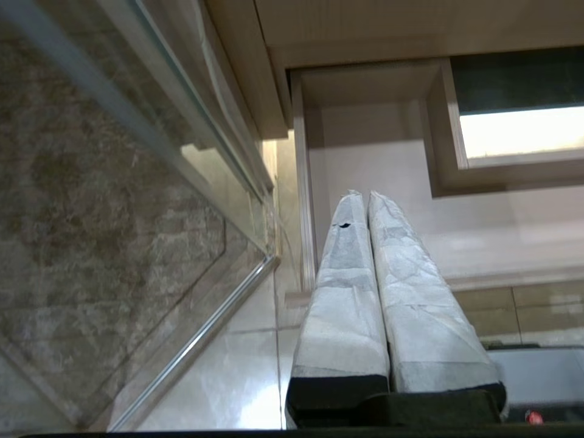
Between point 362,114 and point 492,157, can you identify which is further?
point 362,114

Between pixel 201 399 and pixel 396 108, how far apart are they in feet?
2.536

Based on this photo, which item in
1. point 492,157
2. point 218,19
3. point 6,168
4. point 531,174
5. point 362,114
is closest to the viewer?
point 218,19

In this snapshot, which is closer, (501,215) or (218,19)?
(218,19)

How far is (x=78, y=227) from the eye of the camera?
1.034 metres

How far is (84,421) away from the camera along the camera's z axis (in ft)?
3.011

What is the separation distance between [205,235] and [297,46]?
1.856 feet

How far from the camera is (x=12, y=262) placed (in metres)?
1.030

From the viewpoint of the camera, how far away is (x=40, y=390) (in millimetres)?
950

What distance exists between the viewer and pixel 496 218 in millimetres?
708

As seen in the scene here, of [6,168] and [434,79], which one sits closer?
[434,79]

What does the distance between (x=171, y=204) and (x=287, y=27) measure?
627 millimetres

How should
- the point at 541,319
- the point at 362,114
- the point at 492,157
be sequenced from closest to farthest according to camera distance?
1. the point at 492,157
2. the point at 362,114
3. the point at 541,319

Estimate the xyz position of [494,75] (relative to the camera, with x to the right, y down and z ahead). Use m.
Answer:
(0.434, -0.308, 0.812)

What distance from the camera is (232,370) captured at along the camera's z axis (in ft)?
3.026

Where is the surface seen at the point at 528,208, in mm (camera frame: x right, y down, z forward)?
(446, -19, 705)

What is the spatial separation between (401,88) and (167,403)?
2.789ft

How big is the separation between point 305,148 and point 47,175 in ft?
2.585

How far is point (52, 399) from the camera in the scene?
94.4cm

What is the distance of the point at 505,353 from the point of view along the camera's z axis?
65.0cm

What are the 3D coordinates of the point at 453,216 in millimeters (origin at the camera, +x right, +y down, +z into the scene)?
(302, -4, 716)

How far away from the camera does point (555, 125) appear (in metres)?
0.768

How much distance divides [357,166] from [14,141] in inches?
37.27
